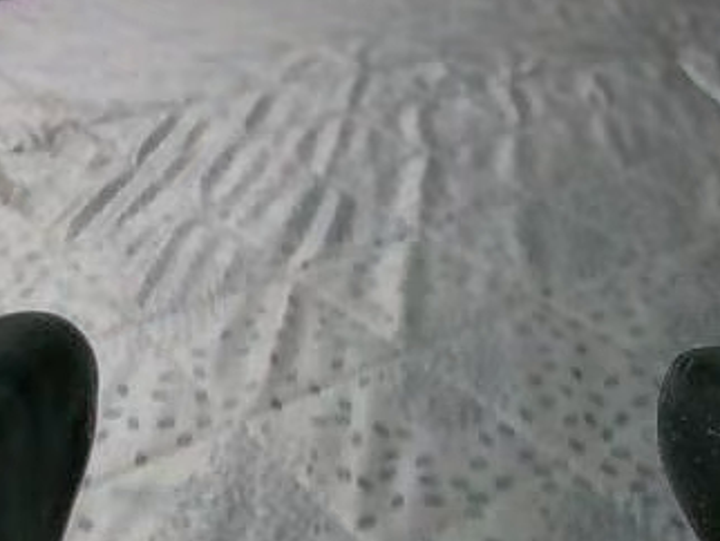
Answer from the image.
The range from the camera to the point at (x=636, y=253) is 23in.
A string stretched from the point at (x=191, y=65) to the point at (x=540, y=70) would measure 13in.
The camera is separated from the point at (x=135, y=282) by 20in.
